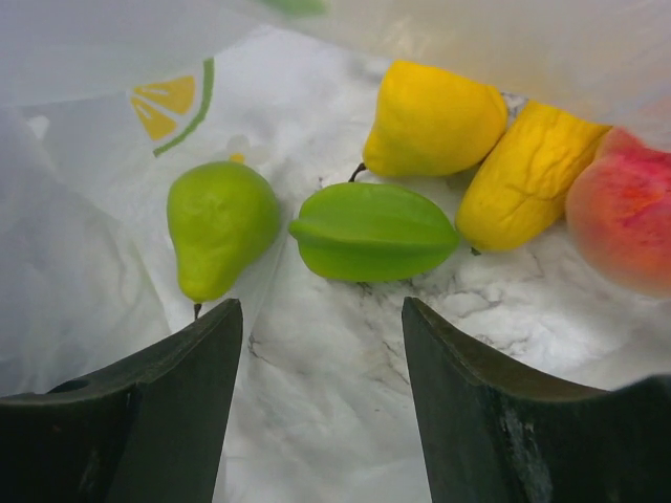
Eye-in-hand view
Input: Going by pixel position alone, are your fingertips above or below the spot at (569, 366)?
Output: above
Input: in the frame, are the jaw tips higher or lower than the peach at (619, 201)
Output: lower
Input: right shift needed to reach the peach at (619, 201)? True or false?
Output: true
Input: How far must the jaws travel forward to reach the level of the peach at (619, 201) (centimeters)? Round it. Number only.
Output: 3
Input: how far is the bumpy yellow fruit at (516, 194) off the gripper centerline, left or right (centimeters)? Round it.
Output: right: 9
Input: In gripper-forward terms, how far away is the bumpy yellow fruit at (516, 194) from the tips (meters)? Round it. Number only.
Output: 0.07
